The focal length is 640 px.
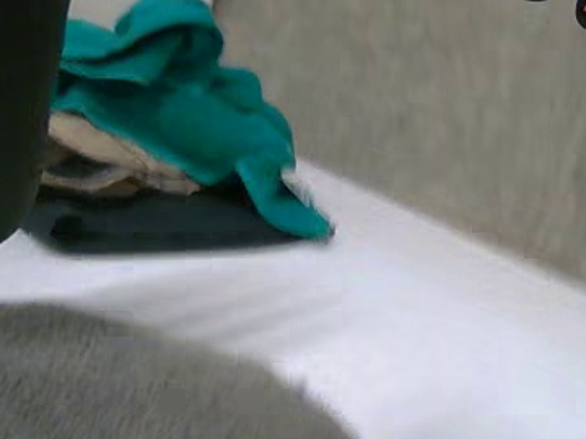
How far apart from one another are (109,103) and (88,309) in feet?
0.81

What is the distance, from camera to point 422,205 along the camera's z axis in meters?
0.79

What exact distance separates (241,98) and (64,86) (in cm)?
16.6

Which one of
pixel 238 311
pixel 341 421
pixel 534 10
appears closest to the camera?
pixel 341 421

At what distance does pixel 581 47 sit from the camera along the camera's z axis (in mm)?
642

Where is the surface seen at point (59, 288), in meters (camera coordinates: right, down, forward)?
(-0.145, 0.042, 0.413)

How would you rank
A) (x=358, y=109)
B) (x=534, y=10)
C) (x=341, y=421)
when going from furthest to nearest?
(x=358, y=109) > (x=534, y=10) > (x=341, y=421)

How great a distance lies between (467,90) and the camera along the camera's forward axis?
2.388 feet

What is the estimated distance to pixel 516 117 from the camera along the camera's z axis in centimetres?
69.5

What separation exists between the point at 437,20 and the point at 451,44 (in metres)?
0.04

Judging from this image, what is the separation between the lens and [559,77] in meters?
0.66

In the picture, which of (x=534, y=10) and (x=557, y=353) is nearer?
(x=557, y=353)

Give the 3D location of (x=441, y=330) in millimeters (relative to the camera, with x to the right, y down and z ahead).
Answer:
(112, 83, 480)

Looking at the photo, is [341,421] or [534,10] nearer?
[341,421]

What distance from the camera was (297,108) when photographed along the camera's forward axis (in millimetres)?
892

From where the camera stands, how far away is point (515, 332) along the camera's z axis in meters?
0.51

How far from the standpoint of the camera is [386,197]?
0.82 meters

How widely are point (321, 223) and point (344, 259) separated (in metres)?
0.04

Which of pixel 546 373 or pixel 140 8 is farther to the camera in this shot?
pixel 140 8

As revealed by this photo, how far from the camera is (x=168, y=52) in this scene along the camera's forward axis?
1.867 feet

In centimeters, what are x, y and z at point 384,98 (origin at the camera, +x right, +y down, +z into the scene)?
(11.7, -15.4, 80.1)

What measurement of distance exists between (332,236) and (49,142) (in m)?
0.26

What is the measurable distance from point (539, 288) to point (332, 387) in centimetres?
34.6
